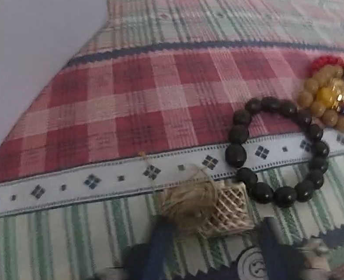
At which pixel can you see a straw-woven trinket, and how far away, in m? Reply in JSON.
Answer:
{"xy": [203, 204], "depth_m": 0.124}

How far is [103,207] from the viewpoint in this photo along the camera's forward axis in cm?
13.1

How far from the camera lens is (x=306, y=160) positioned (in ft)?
0.49

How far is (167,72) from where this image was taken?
0.18 metres

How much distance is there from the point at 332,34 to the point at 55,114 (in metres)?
0.28

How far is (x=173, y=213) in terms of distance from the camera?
12.4 cm

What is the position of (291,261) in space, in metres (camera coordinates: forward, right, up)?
(0.076, 0.038, -0.040)

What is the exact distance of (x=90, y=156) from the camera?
0.15 m

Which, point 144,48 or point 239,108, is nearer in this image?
point 239,108

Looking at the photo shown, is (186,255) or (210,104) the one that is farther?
(210,104)

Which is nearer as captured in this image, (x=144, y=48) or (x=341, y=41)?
(x=144, y=48)

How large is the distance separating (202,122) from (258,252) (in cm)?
8.2

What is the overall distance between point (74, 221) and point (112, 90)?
8.8cm

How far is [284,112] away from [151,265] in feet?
0.43

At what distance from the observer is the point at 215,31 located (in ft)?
0.71

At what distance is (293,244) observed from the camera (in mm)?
121

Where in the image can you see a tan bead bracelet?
(332, 97)

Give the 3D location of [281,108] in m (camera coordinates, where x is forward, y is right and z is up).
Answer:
(0.165, 0.072, 0.021)

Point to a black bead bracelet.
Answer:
(279, 152)

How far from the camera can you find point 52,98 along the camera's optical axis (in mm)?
169
